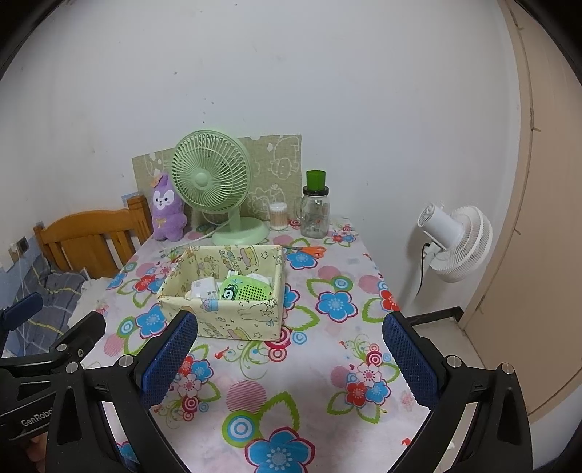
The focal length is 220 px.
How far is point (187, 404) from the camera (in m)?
0.25
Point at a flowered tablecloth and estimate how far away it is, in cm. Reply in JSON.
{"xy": [291, 382], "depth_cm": 28.8}
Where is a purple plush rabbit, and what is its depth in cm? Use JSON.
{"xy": [167, 209], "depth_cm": 62.4}
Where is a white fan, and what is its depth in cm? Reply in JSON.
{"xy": [455, 240], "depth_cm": 60.1}
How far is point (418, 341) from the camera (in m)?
0.08
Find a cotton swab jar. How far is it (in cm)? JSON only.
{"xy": [278, 215], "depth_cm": 67.7}
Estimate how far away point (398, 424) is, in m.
0.21
